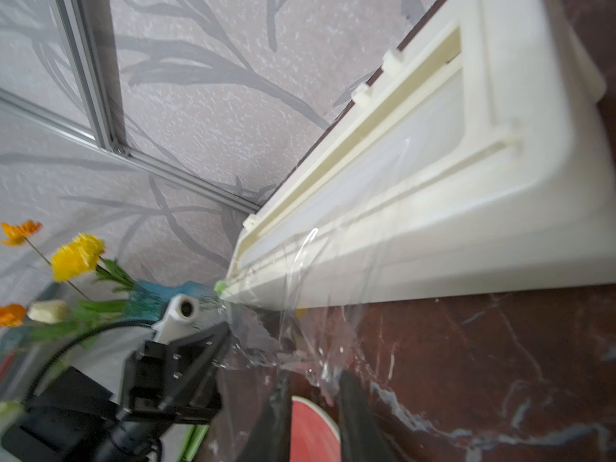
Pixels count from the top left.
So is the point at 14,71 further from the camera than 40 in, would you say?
no
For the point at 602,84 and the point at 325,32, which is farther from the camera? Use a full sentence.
Comparing the point at 325,32 and the point at 602,84, the more distant object is the point at 325,32.
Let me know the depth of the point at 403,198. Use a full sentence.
The depth of the point at 403,198 is 3.6 in.
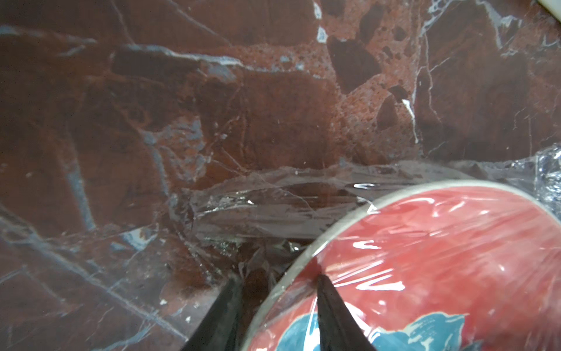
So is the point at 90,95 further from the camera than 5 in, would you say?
no
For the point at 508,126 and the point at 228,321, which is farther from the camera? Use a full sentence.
Comparing the point at 228,321 and the point at 508,126, the more distant object is the point at 508,126.
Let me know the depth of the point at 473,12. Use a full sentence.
The depth of the point at 473,12 is 4.5 in.
